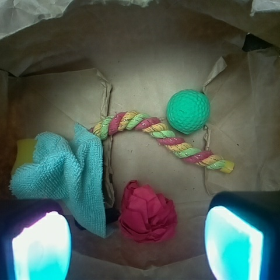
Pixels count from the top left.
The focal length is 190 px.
the teal cloth @ (67,171) vs the red paper @ (148,219) closest: the teal cloth
the red paper @ (148,219) aperture needed: 5.6 centimetres
the brown paper bag @ (151,52) depth estimate: 19.5 centimetres
